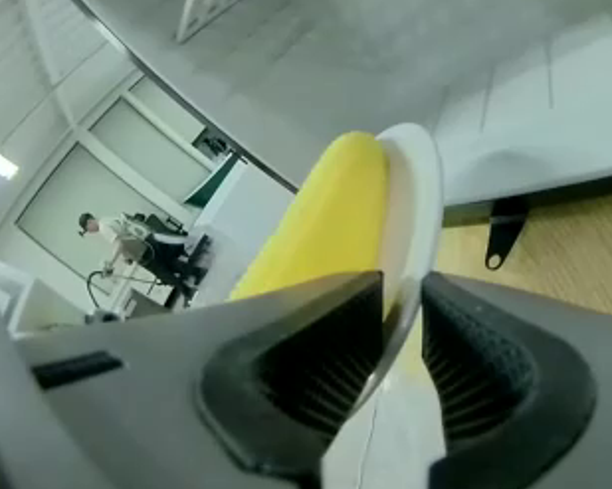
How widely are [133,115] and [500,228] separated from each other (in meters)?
5.524

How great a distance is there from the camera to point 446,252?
0.867ft

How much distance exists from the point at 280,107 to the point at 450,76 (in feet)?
0.666

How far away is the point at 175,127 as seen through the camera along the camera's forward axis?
4.802 metres

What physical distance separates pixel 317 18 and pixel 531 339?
40.9 centimetres

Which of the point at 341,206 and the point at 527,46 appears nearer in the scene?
the point at 341,206

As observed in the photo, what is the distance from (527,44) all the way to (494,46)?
0.051 metres

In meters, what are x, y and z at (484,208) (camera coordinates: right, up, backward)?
(0.134, 0.020, -0.203)

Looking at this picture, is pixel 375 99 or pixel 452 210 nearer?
pixel 452 210

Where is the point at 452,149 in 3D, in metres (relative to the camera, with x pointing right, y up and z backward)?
(0.126, 0.078, -0.231)

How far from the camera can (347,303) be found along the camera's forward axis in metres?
0.101

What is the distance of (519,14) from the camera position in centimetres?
18.5

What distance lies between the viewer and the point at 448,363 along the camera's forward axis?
0.329ft

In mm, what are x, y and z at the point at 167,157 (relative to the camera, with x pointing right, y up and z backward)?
(-2281, 1250, -4798)

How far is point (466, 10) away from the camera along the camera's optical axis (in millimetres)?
217

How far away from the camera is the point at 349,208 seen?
0.137 meters

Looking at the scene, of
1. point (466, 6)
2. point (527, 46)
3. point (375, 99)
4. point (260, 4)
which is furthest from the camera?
point (375, 99)

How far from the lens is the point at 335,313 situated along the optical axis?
0.315 feet

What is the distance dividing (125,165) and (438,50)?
16.607 ft

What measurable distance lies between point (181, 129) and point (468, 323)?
554.3cm

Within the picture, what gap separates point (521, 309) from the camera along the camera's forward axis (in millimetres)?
75

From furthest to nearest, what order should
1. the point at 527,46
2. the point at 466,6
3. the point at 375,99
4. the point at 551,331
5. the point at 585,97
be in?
the point at 375,99 > the point at 466,6 > the point at 527,46 > the point at 585,97 > the point at 551,331

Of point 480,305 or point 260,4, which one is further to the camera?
point 260,4
